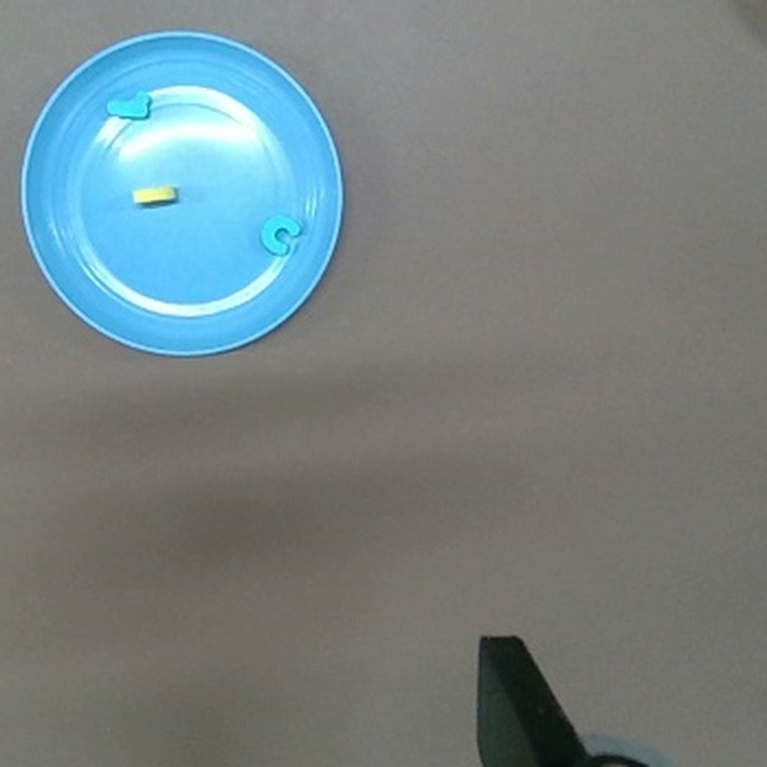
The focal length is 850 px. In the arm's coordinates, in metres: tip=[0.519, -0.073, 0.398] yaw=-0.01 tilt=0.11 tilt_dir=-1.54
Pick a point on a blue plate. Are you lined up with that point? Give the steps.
Blue plate: pixel (64, 245)
Spot straight below the gripper: (264, 312)
Offset right in the image ≈ -0.123 m
Offset up in the image ≈ 0.046 m
Image right, in the arm's axes = (cos(yaw), sin(yaw)) = (cos(-0.01), sin(-0.01)) = (1.000, -0.010)
Image up, in the arm's axes = (-sin(yaw), cos(yaw)) = (0.010, 1.000)
Move = offset right × image right + offset up × image up = -0.123 × (1.000, -0.010) + 0.046 × (0.010, 1.000) = (-0.123, 0.047) m
Target = tip + move = (0.519, -0.073) + (-0.123, 0.047) = (0.396, -0.026) m
Length of the move = √((-0.123)² + 0.047²) = 0.132 m
Lined up (within 0.02 m)? 0.132 ≥ 0.02, so no
